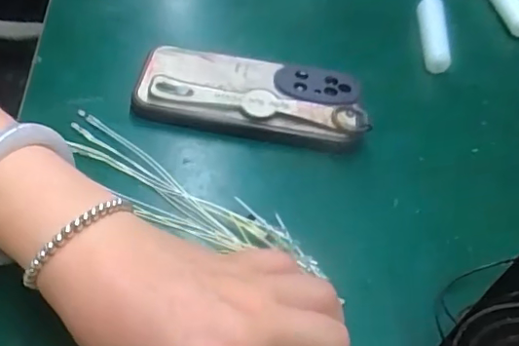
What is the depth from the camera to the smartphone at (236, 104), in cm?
37.7
